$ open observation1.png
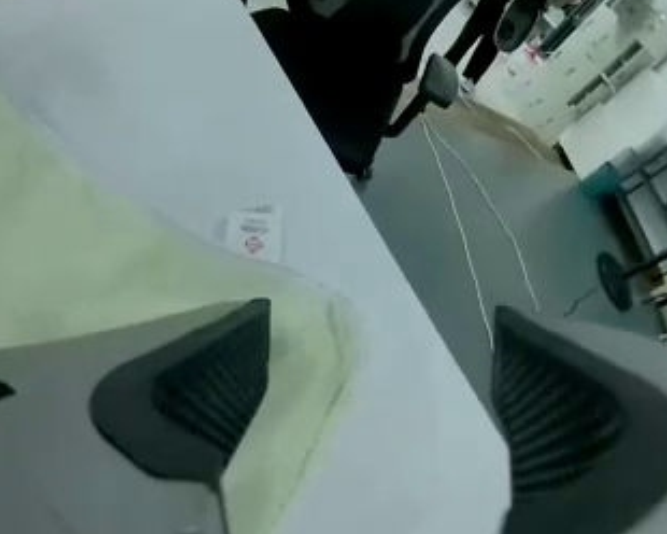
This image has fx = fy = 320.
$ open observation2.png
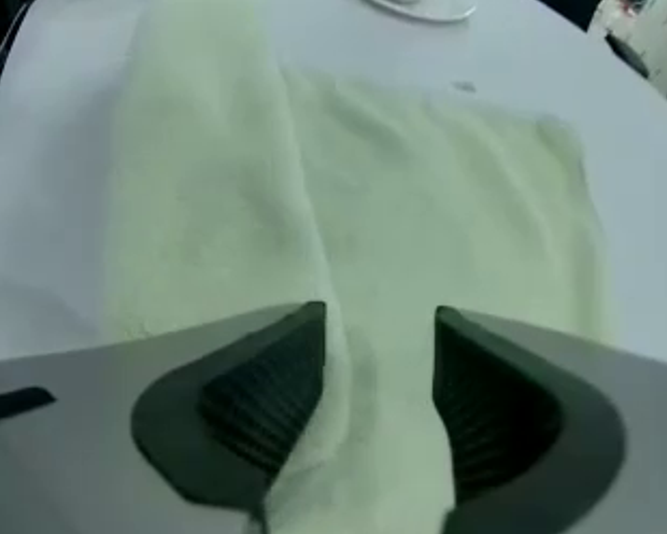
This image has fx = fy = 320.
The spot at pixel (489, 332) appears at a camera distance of 0.09 m.
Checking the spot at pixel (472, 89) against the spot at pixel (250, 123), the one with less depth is the spot at pixel (250, 123).
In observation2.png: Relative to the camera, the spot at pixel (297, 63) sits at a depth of 0.22 m.
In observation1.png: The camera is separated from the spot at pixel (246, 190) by 0.21 m.
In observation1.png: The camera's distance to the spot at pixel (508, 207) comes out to 1.61 m.
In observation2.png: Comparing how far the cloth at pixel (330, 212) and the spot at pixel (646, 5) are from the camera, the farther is the spot at pixel (646, 5).
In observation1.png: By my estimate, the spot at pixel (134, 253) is 0.17 m from the camera.
